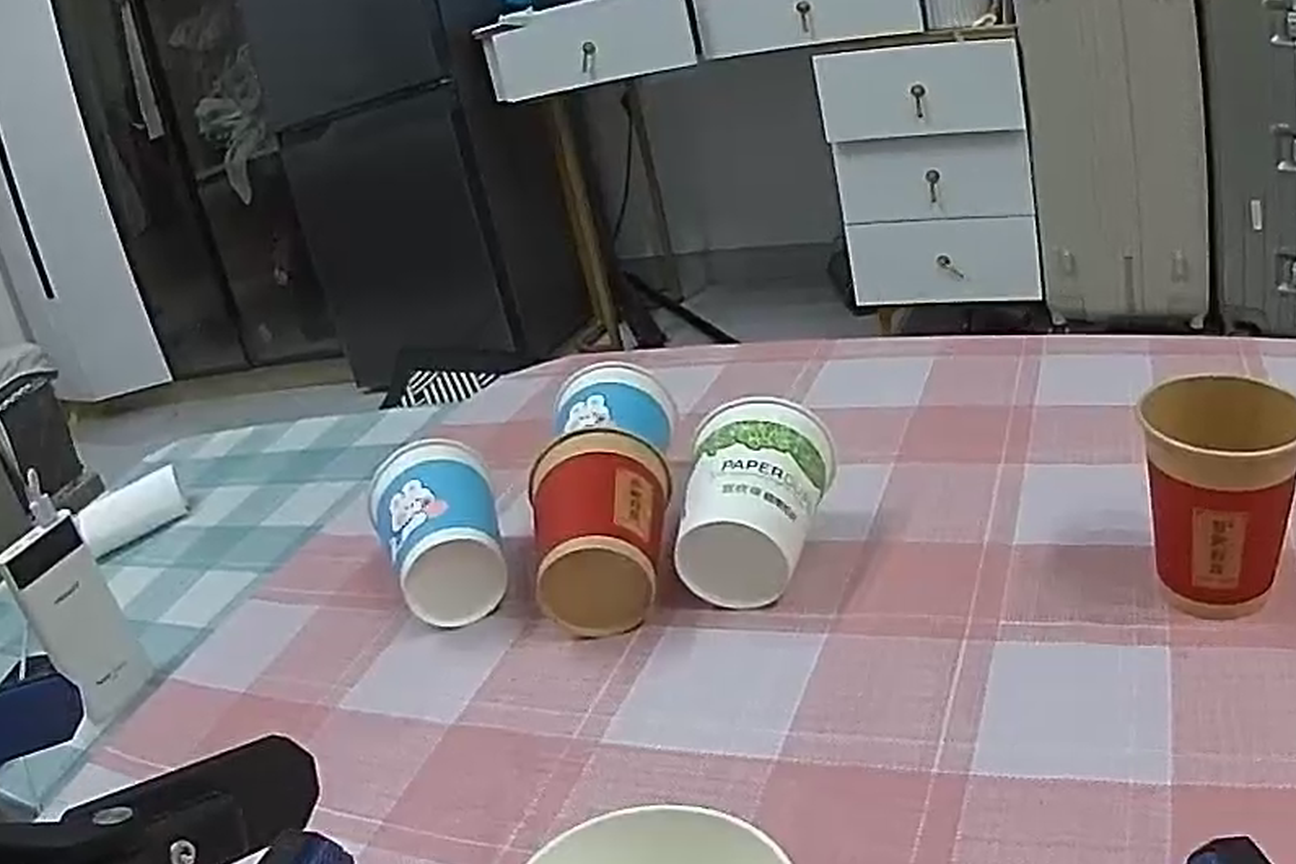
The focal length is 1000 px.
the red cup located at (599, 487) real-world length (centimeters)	10.2
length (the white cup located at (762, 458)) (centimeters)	10.4
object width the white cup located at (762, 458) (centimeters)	6.0
